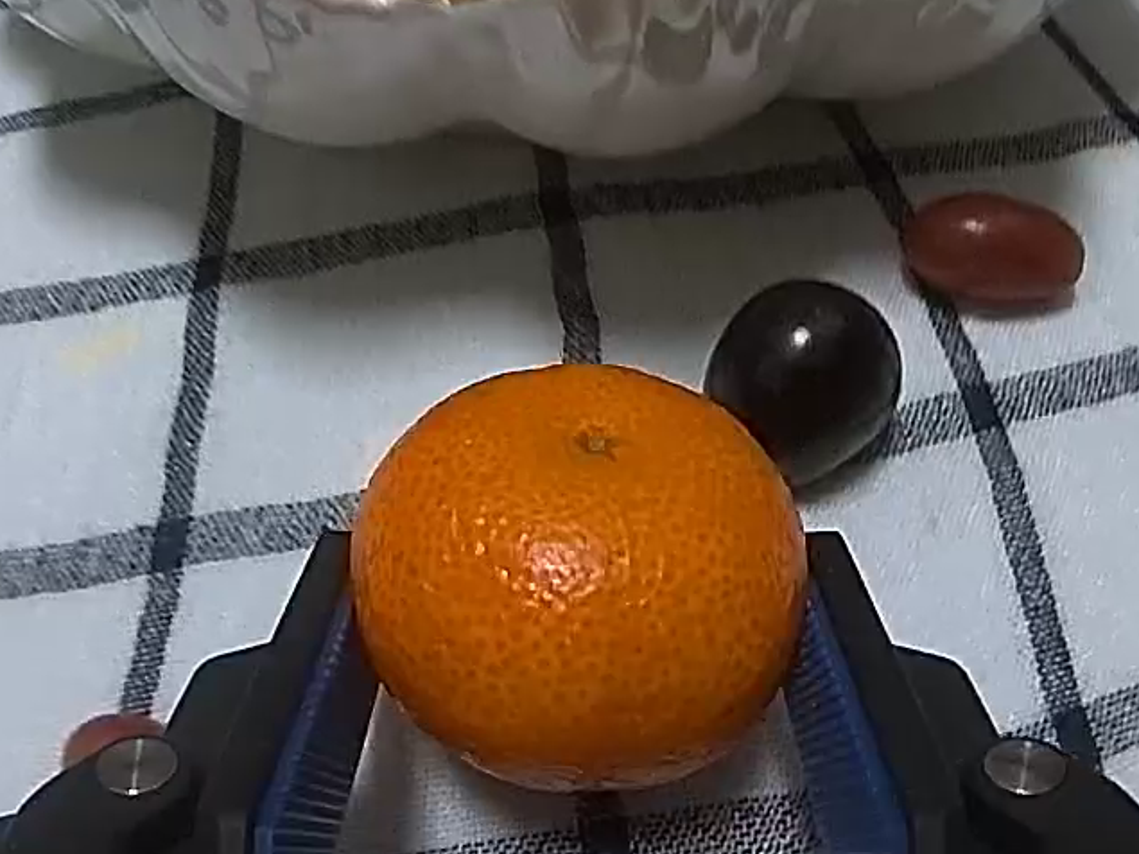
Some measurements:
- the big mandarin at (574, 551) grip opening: 1.7 in
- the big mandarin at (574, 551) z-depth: 3.8 in
